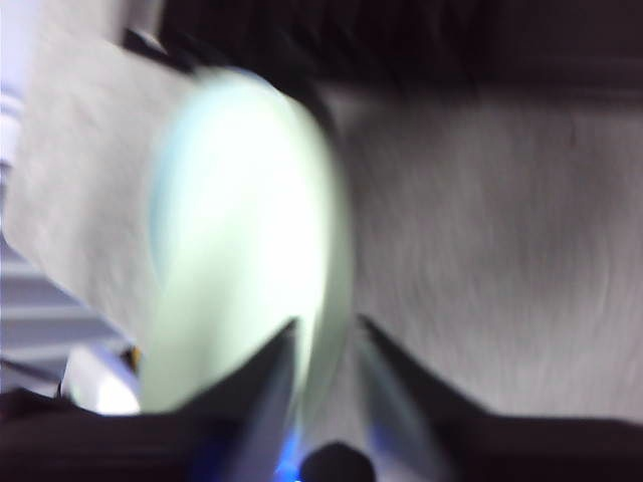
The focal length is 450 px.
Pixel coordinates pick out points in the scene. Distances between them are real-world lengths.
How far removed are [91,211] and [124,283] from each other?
0.12 metres

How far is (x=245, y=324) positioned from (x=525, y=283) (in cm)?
15.3

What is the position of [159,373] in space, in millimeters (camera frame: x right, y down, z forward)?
(-92, 72, 246)

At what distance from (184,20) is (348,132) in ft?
0.47

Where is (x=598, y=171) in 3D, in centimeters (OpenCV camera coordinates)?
(13.8, -3.5, 23.4)

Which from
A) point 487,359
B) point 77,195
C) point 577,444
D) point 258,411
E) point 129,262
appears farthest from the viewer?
point 77,195

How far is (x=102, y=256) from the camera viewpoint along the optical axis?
0.54 m

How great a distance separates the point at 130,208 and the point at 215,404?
48.2 centimetres

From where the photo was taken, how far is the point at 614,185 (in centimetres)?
22.9

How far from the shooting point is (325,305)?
142 mm

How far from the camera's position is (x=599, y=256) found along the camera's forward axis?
0.23 metres

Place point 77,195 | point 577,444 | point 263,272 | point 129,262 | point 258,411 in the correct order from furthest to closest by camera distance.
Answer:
point 77,195, point 129,262, point 263,272, point 258,411, point 577,444

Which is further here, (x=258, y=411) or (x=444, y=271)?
(x=444, y=271)

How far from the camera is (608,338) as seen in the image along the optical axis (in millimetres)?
226

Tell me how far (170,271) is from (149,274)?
0.788 feet

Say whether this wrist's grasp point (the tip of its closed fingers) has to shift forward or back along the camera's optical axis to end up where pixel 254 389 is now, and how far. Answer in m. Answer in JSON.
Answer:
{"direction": "back", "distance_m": 0.045}

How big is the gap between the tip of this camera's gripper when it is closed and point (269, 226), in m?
0.09

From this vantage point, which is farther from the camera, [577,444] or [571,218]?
[571,218]

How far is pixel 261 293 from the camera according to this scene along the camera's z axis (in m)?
0.21

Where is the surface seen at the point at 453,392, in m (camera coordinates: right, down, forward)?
(0.024, 0.030, 0.089)

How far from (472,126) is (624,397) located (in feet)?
0.54

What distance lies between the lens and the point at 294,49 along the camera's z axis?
0.914 ft

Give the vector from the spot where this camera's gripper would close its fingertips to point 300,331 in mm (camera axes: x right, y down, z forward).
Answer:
(-9, 5, 18)

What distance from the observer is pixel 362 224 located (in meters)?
0.32

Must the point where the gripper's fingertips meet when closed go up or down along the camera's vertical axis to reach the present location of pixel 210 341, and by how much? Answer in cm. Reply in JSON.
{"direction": "down", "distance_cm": 2.7}

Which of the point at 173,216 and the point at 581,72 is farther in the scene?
the point at 173,216

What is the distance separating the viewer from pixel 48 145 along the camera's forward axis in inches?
26.29
